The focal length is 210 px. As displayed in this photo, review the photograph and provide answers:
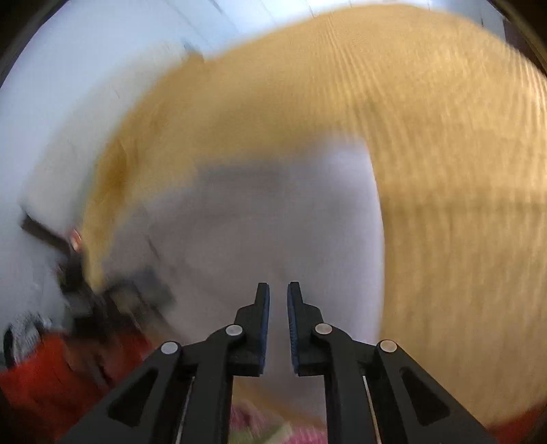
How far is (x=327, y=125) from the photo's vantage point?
0.30 meters

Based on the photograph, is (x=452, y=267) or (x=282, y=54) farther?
(x=282, y=54)

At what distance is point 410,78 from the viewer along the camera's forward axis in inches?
10.16

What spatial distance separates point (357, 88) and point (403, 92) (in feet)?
0.32

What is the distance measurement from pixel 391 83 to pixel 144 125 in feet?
3.58

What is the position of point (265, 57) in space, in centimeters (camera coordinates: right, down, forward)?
(-3.9, -75.8, 67.5)

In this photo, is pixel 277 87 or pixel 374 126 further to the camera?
pixel 277 87

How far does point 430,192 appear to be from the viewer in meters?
0.17

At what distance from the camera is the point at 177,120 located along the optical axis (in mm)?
736

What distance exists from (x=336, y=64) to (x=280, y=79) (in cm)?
17.1

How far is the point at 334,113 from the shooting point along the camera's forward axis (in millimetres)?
309

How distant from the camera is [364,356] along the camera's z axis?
0.06 m

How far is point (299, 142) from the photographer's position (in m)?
0.31

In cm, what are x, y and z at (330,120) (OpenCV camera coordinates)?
(9.3, -18.9, 30.6)

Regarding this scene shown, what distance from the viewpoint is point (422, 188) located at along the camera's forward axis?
18.0cm

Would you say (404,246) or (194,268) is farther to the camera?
(194,268)

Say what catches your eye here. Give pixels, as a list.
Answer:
- pale cloth (274,222)

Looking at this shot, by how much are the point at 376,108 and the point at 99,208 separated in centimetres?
87.9
